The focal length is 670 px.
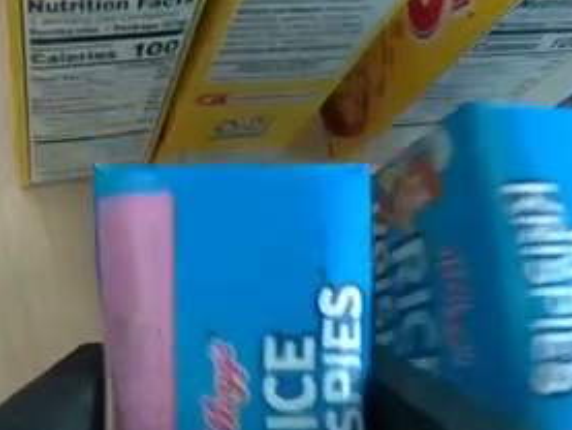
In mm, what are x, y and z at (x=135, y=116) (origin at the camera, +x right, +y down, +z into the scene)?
(-41, -27, 180)

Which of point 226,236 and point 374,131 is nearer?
point 226,236

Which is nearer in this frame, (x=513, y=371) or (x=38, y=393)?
(x=38, y=393)

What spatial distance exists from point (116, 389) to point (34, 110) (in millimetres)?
100

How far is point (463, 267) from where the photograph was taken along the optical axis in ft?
0.387

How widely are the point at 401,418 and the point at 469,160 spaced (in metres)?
0.053

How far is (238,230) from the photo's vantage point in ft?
0.295

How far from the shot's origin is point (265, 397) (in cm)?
8.7

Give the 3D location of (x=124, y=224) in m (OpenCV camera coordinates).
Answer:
(-0.022, 0.001, 0.088)

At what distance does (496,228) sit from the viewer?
0.115 metres

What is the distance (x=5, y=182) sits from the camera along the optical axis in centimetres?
21.1

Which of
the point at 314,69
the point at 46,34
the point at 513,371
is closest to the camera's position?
the point at 513,371

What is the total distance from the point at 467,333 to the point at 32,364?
5.41 inches

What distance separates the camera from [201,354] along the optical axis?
0.283ft

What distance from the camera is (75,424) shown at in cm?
7.4

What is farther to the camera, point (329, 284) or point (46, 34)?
point (46, 34)

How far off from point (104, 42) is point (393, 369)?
0.092 metres

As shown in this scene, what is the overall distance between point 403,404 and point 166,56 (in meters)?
0.101

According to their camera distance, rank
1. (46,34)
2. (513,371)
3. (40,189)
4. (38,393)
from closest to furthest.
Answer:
(38,393) → (513,371) → (46,34) → (40,189)

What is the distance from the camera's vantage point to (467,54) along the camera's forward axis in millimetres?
185

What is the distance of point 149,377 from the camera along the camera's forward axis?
8.5 cm

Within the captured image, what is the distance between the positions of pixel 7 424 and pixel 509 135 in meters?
0.093

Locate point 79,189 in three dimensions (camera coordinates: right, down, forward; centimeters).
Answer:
(-6.9, -0.9, 21.8)
